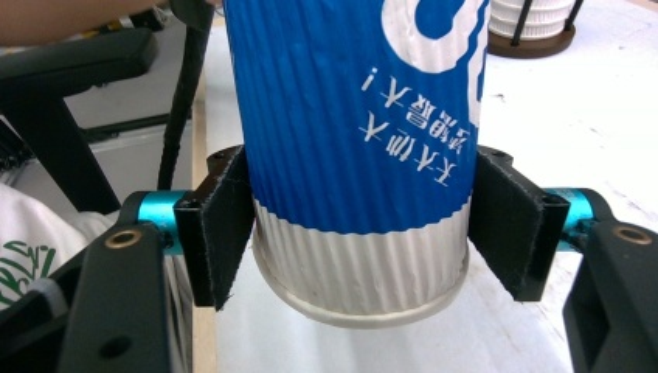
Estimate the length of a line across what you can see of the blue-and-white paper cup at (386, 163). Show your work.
True size ≈ 5.7 cm
Opposite edges: (249, 163), (474, 163)
Apparent size = 474 - 249 = 225 px
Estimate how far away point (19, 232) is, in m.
0.237
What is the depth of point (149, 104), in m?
1.433
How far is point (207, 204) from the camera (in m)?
0.079
